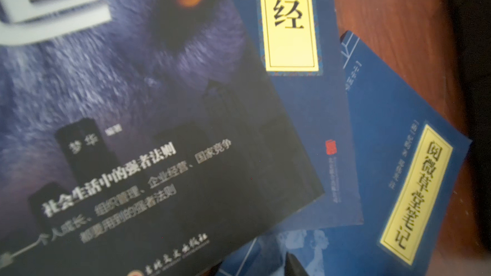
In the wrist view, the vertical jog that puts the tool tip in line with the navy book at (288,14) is 10.7 centimetres up.
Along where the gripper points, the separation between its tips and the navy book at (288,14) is 7.3 centimetres.
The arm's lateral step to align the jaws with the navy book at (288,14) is 2.6 centimetres to the right.
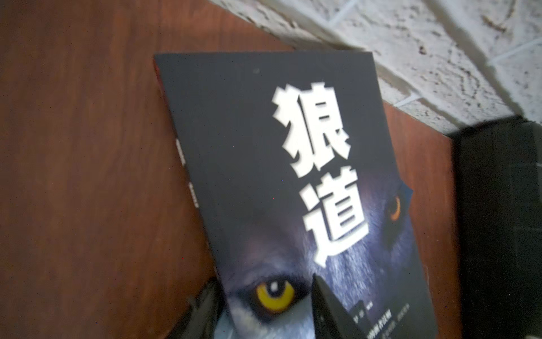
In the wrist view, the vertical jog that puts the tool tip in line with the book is 3.4 centimetres up.
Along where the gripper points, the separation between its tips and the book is 2.2 centimetres.
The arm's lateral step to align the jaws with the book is 1.8 centimetres to the right.
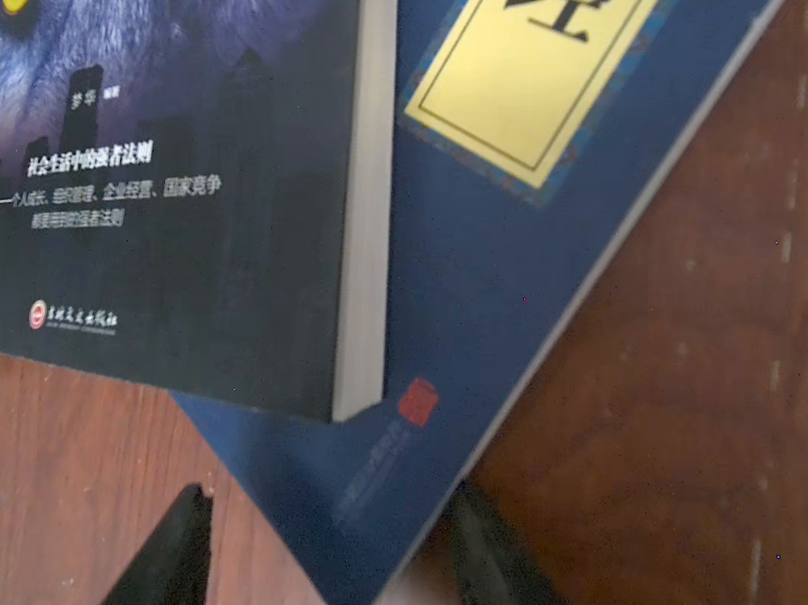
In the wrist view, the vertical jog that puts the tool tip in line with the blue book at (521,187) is 5.5 centimetres up.
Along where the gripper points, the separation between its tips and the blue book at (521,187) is 1.9 centimetres.
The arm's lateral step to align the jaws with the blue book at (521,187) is 3.0 centimetres to the right.
